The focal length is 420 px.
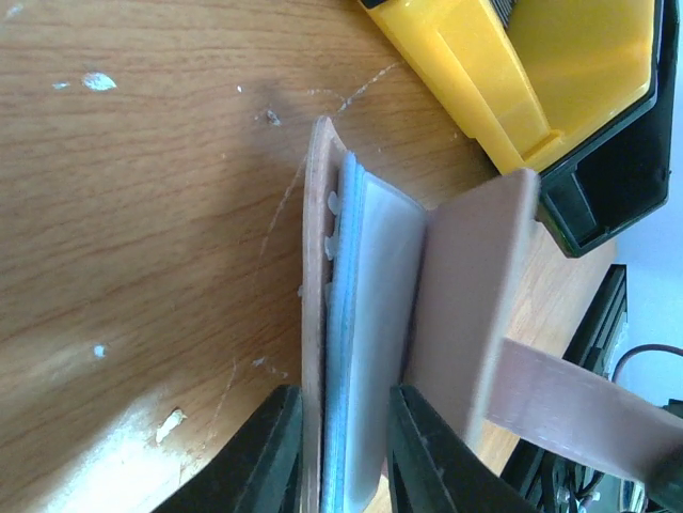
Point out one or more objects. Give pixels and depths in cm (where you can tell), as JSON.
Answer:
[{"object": "yellow bin", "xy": [534, 75]}, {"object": "blue inner sleeves", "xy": [344, 354], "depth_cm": 10.2}]

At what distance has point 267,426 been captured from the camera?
0.07m

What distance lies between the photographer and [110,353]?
0.10 meters

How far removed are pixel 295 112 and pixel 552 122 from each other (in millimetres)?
129

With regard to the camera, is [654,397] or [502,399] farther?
[654,397]

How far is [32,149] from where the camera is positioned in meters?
0.08

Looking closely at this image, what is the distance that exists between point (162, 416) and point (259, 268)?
0.05 m

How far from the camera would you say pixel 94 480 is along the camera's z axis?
0.09m

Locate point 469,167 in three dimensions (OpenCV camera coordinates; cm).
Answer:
(7.2, -5.0, 22.8)

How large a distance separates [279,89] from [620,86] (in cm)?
15.2

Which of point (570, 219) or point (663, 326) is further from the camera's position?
point (663, 326)

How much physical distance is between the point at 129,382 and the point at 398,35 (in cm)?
12.5

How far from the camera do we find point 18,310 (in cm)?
8.2

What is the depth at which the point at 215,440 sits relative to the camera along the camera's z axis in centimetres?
11.6

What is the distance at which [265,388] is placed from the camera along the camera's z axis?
128mm

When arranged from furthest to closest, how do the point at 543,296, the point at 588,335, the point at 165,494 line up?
the point at 588,335 → the point at 543,296 → the point at 165,494

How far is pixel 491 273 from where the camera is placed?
104 millimetres

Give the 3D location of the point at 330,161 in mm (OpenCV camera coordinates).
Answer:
(-2, -25, 111)
